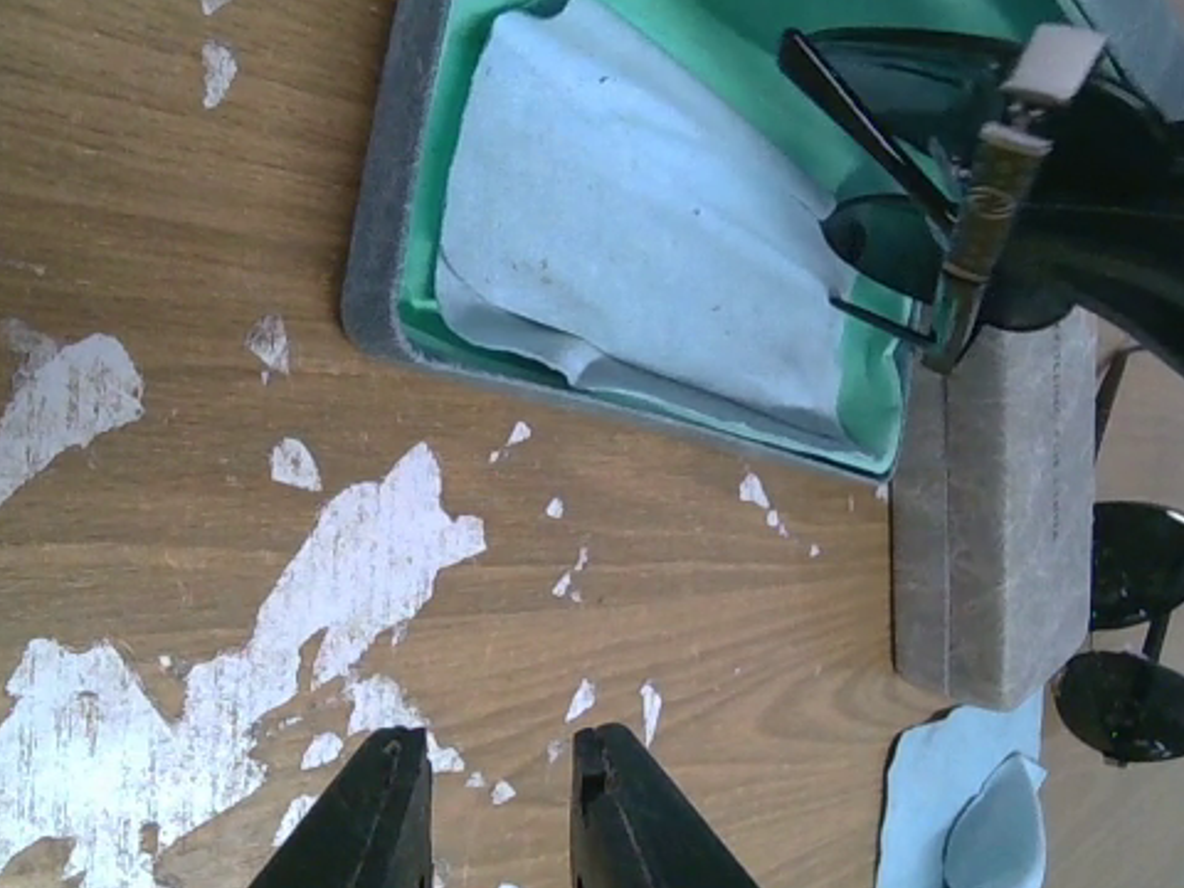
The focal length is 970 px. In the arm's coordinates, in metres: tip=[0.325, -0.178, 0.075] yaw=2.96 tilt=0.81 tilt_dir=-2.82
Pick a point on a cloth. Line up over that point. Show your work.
Cloth: at (632, 245)
Spot straight below the gripper: (205, 651)
Gap right in the image ≈ 0.088 m
Gap up in the image ≈ 0.064 m
Image right, in the arm's axes = (cos(yaw), sin(yaw)) = (cos(2.96), sin(2.96)) = (-0.984, 0.181)
Image up, in the arm's axes = (-sin(yaw), cos(yaw)) = (-0.181, -0.984)
Move = gap right × image right + gap up × image up = 0.088 × (-0.984, 0.181) + 0.064 × (-0.181, -0.984) = (-0.098, -0.047) m
Goal = tip + move = (0.325, -0.178) + (-0.098, -0.047) = (0.227, -0.225) m
Distance to move = √((-0.098)² + (-0.047)²) = 0.109 m
Already lined up (within 0.02 m)? 0.109 ≥ 0.02, so no
